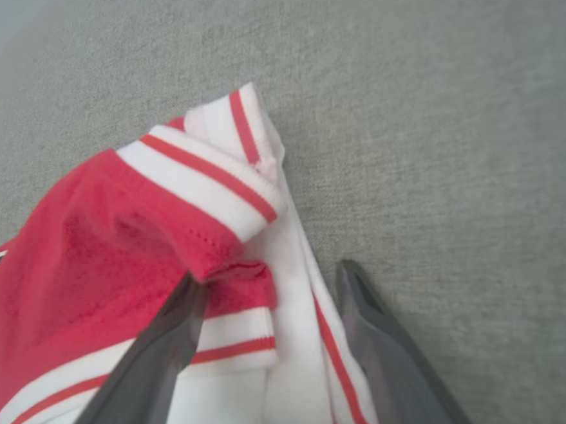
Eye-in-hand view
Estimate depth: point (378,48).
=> I'd say 99 millimetres.
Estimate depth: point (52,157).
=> I'd say 185 millimetres.
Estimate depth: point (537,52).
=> I'd say 79 millimetres.
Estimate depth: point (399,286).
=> I'd say 78 millimetres.
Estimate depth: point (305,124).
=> I'd say 104 millimetres.
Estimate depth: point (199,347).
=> I'd say 91 millimetres.
